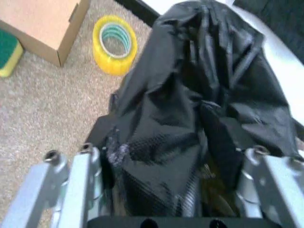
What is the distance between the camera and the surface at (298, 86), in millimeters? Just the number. 520
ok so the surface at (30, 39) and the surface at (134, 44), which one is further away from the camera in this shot surface at (134, 44)
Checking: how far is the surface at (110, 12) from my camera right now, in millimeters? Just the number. 468
